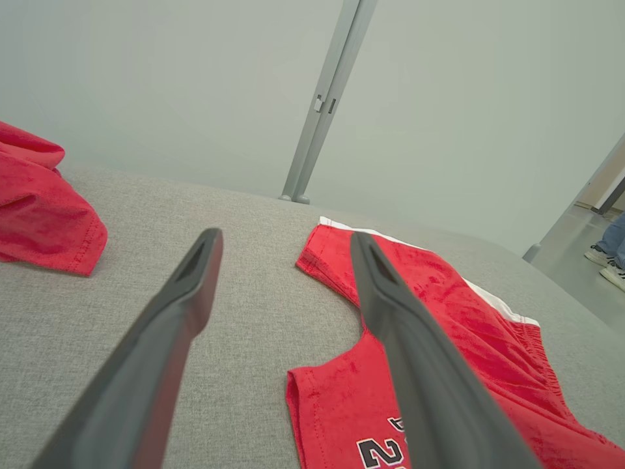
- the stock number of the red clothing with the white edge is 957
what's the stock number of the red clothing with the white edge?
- 957
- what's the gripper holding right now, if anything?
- nothing, it's empty
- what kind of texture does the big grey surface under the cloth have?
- a speckled, woven fabric look
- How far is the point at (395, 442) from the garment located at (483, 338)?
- 16.5 cm
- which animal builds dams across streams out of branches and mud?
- a beaver
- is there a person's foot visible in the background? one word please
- yes
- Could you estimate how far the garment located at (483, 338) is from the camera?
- 33.7 cm
